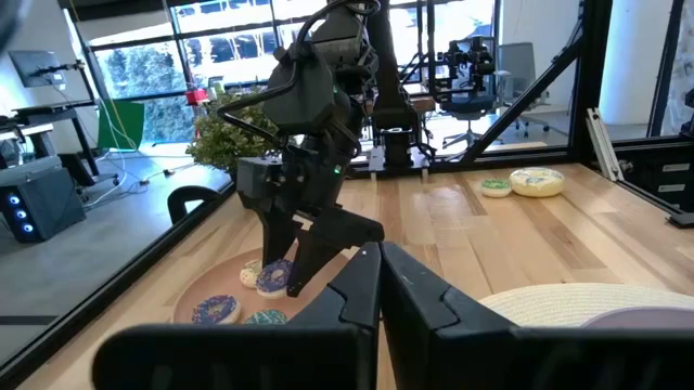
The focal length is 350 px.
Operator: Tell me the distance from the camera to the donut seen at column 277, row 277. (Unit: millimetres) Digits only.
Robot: 390
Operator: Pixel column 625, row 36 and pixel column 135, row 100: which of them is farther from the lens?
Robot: pixel column 135, row 100
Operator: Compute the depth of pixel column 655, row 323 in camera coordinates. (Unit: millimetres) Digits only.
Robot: 275
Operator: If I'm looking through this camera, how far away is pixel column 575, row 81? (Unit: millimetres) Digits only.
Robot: 670
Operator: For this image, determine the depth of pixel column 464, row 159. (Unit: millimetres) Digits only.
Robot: 742
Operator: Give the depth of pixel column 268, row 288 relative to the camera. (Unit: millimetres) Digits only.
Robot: 390
